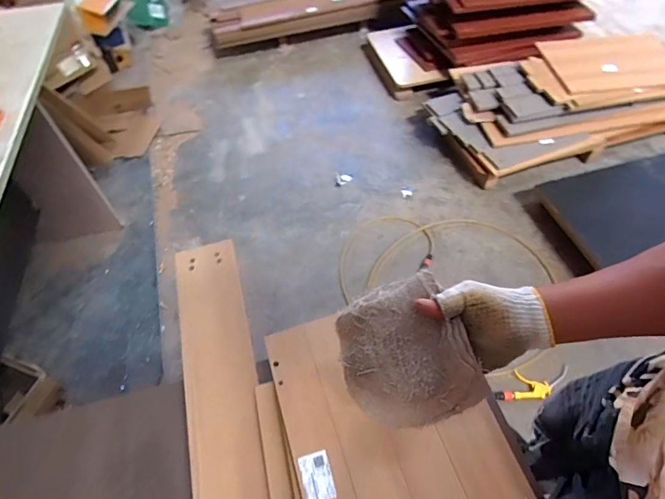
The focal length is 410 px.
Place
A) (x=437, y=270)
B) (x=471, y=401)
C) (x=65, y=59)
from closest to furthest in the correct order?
(x=471, y=401) → (x=437, y=270) → (x=65, y=59)

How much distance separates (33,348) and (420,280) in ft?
4.97

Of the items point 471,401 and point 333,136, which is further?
point 333,136

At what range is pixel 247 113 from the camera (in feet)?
6.78

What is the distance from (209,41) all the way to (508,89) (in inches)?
64.10

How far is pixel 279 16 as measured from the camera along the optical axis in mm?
2193

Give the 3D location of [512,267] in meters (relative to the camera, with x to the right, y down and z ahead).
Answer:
(0.670, 0.067, 1.517)

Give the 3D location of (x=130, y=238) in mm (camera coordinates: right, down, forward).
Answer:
(-818, -46, 1654)

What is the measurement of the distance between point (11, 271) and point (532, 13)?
7.828ft

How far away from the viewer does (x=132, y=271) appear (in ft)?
5.15

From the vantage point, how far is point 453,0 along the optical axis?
5.986 ft

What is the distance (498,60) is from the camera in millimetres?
1907

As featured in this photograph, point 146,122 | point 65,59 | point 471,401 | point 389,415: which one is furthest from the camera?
point 146,122

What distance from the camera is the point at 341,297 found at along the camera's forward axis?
1.51 m

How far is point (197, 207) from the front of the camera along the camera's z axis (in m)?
1.77

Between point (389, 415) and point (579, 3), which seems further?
point (579, 3)

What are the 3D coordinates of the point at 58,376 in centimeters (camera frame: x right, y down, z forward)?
(-93.4, 43.2, 139.2)

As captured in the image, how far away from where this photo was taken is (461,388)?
0.43 m

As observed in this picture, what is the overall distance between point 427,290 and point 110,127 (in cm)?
206.1

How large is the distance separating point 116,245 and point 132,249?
63 millimetres

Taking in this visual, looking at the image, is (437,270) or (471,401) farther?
(437,270)

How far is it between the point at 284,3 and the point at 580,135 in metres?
1.69

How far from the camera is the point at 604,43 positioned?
1.72 m
